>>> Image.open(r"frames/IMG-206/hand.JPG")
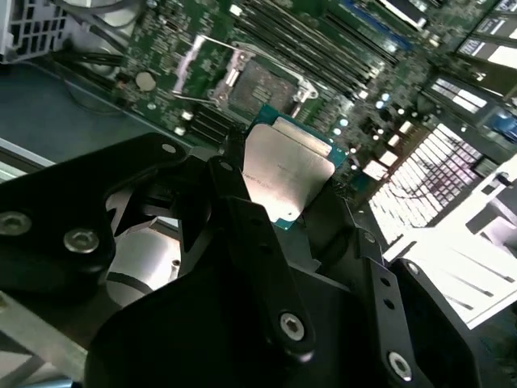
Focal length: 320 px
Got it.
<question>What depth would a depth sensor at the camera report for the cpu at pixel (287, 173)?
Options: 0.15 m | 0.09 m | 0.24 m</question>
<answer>0.15 m</answer>
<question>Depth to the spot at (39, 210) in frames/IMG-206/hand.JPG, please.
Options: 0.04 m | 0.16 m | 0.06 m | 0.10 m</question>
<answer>0.06 m</answer>
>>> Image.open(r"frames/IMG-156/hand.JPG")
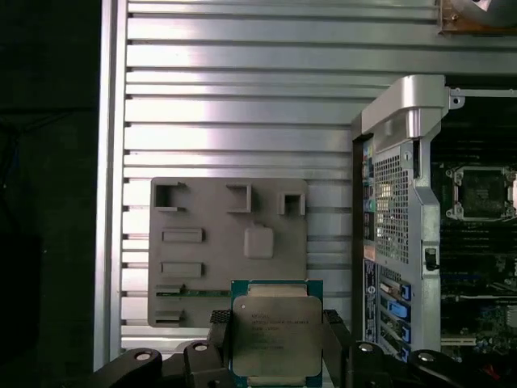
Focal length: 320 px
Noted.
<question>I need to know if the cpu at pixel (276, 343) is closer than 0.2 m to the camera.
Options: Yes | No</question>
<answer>Yes</answer>
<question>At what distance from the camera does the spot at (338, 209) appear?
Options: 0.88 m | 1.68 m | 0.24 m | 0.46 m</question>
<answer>0.46 m</answer>
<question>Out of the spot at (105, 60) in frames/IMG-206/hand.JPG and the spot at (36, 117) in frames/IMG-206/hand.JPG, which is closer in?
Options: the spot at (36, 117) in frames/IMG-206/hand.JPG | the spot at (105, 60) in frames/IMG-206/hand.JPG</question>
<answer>the spot at (36, 117) in frames/IMG-206/hand.JPG</answer>
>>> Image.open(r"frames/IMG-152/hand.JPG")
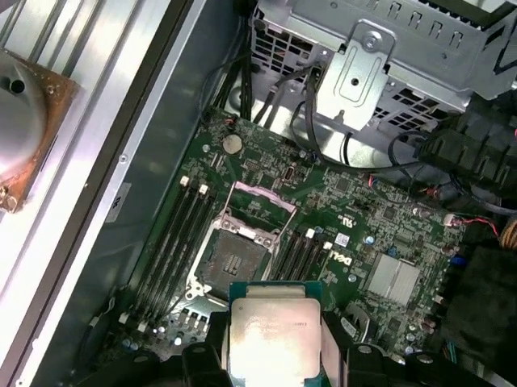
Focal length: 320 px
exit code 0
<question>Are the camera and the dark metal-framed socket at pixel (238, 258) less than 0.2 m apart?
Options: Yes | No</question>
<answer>No</answer>
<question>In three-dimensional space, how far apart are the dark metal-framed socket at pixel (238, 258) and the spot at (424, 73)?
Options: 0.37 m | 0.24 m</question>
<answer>0.24 m</answer>
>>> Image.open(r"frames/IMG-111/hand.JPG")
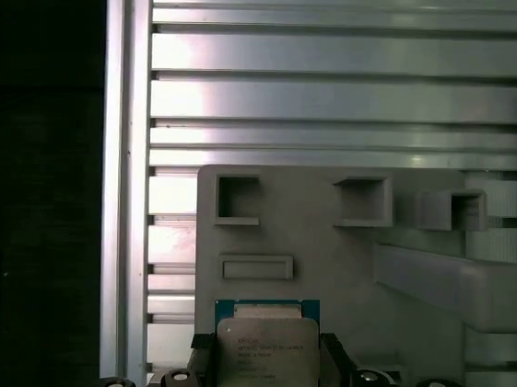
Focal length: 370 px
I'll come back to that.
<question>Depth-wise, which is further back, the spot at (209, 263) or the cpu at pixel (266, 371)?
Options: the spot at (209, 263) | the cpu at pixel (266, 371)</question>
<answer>the spot at (209, 263)</answer>
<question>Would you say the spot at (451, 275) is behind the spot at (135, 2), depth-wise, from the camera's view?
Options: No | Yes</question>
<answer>No</answer>
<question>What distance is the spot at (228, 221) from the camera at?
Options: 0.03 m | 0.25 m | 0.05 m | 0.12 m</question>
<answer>0.25 m</answer>
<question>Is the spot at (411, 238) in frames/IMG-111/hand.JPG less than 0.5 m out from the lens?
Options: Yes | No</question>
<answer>Yes</answer>
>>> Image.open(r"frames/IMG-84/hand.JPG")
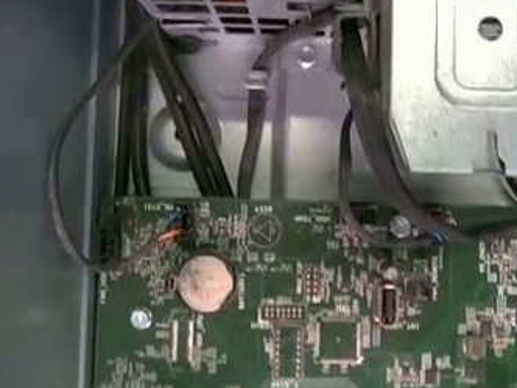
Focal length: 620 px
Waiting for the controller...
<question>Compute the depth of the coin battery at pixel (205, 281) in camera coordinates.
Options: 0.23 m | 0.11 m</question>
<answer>0.23 m</answer>
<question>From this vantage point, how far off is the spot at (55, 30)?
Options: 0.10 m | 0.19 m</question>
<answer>0.19 m</answer>
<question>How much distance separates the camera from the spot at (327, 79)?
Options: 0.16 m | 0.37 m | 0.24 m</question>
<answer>0.24 m</answer>
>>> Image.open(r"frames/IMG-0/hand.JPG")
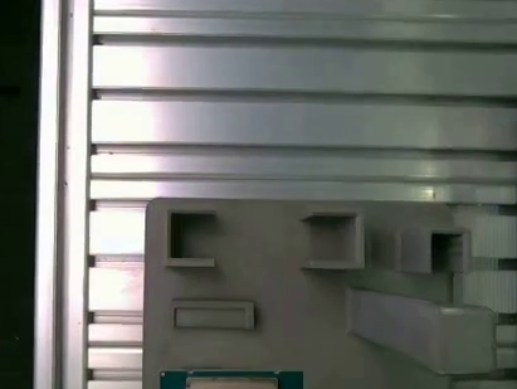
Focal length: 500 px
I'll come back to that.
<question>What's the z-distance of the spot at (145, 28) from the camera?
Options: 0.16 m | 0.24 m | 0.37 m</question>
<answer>0.37 m</answer>
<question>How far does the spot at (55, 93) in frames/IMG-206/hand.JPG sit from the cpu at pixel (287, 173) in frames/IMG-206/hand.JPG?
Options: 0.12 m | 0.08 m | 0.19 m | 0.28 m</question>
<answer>0.28 m</answer>
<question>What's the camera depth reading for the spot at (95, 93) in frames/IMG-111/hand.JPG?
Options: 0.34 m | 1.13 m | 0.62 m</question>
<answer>1.13 m</answer>
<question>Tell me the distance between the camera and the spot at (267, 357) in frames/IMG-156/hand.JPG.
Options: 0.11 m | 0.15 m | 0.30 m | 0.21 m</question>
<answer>0.15 m</answer>
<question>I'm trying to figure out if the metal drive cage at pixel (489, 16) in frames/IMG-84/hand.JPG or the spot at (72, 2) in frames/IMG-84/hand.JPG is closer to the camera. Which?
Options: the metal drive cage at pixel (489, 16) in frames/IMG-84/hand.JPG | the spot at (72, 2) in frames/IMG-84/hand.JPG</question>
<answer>the metal drive cage at pixel (489, 16) in frames/IMG-84/hand.JPG</answer>
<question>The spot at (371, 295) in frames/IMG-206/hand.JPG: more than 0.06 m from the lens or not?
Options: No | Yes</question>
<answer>Yes</answer>
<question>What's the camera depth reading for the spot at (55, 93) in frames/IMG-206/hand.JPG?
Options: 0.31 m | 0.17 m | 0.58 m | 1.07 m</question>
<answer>0.31 m</answer>
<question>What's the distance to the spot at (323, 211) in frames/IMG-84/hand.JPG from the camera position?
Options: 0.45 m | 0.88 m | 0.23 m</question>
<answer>0.23 m</answer>
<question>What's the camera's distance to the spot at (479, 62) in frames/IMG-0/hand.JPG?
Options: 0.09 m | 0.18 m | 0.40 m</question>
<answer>0.40 m</answer>
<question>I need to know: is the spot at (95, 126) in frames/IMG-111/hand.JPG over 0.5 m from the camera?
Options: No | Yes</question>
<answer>Yes</answer>
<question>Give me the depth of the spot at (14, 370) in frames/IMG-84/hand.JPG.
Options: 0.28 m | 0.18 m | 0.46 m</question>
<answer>0.18 m</answer>
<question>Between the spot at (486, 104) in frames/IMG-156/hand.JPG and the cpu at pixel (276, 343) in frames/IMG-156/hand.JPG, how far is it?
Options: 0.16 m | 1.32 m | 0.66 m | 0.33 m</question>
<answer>0.33 m</answer>
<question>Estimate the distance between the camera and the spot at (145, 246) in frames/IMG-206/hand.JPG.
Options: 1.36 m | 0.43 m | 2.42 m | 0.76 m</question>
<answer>0.43 m</answer>
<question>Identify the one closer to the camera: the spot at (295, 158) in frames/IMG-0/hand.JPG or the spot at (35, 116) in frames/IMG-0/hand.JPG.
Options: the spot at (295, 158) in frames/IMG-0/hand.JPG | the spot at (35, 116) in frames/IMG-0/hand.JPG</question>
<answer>the spot at (295, 158) in frames/IMG-0/hand.JPG</answer>
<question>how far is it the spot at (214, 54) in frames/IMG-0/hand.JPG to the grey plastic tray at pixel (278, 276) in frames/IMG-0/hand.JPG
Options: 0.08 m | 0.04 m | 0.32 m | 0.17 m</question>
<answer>0.17 m</answer>
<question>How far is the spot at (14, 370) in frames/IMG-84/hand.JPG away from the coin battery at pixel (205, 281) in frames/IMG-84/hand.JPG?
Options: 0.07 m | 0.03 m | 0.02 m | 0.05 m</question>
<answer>0.07 m</answer>
